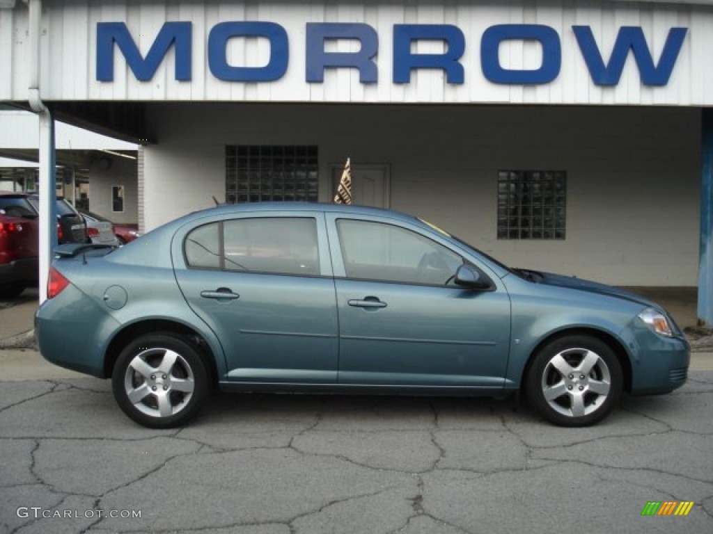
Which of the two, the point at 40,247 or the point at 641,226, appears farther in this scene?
the point at 641,226

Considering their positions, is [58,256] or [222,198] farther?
[222,198]

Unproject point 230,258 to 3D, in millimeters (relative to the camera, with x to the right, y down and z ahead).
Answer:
(-922, -64, 5027)

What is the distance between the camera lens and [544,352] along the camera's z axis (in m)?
4.91

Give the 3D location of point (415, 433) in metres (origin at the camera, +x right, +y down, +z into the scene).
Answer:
(0.42, 1.20, 4.97)

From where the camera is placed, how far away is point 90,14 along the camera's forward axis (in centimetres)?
752

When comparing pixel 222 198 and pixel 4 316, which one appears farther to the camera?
pixel 222 198

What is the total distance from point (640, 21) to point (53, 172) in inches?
267

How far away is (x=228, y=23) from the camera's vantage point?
24.5ft

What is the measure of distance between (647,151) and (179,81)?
8.62 meters

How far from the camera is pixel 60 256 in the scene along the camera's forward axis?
5.36m

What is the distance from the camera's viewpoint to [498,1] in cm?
751

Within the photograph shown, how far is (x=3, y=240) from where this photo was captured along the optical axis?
935 cm

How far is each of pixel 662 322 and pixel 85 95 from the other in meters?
6.24

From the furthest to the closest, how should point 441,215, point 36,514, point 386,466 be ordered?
point 441,215
point 386,466
point 36,514

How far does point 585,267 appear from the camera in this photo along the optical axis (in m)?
12.4

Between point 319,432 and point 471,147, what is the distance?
834cm

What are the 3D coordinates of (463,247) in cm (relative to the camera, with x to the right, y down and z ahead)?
(78, -15, 505)

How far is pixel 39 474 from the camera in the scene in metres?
4.18

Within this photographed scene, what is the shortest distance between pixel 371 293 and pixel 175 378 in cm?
153

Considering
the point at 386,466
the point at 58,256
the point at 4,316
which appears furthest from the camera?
the point at 4,316

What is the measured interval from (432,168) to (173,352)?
8244 millimetres

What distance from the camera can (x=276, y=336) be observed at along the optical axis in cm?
486
